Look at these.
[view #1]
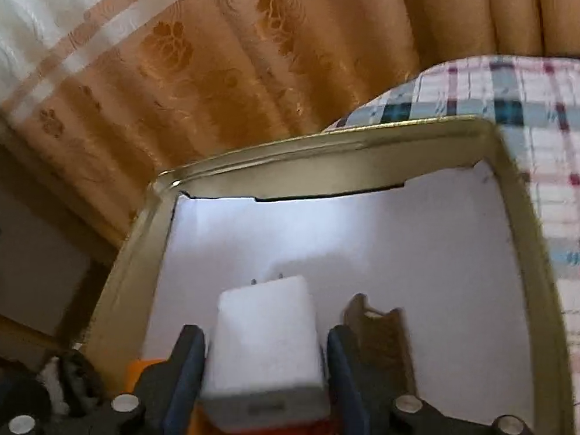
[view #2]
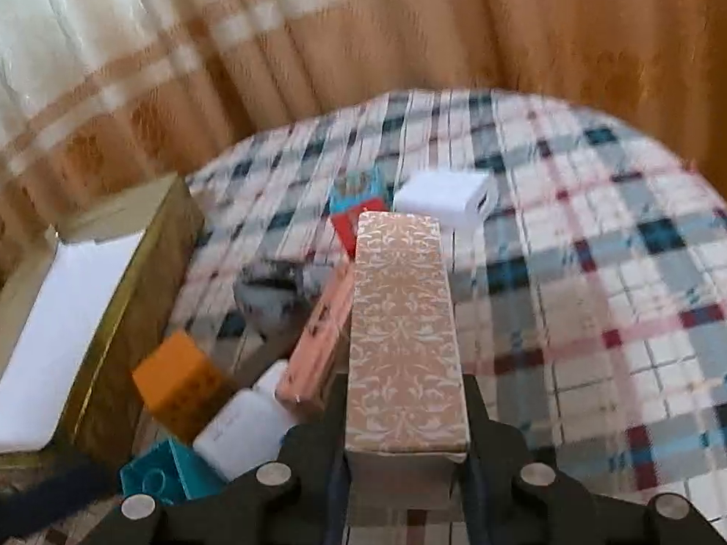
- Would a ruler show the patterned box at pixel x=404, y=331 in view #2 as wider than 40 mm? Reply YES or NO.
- NO
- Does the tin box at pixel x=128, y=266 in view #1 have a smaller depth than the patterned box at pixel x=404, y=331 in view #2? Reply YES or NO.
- NO
